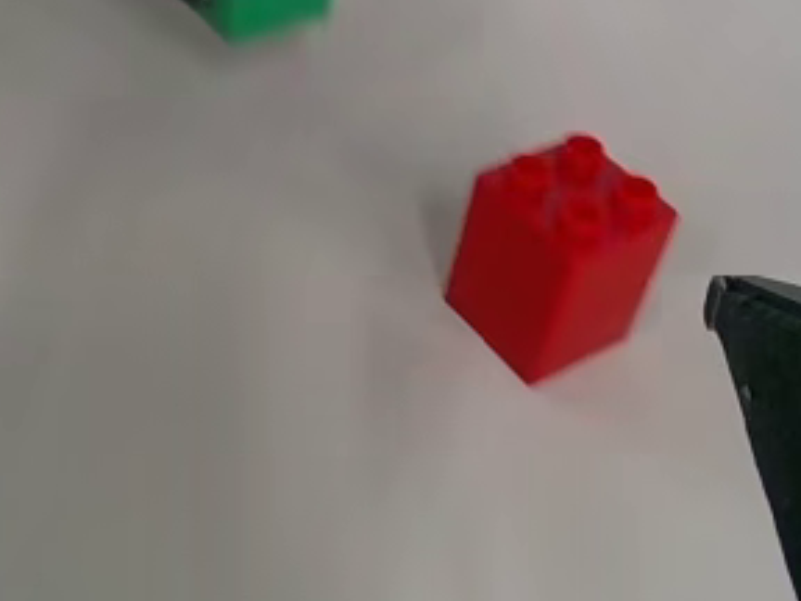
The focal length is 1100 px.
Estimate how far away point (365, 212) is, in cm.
27.0
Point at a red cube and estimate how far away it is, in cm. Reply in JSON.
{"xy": [568, 232], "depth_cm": 21.8}
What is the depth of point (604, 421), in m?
0.227
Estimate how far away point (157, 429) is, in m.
0.215
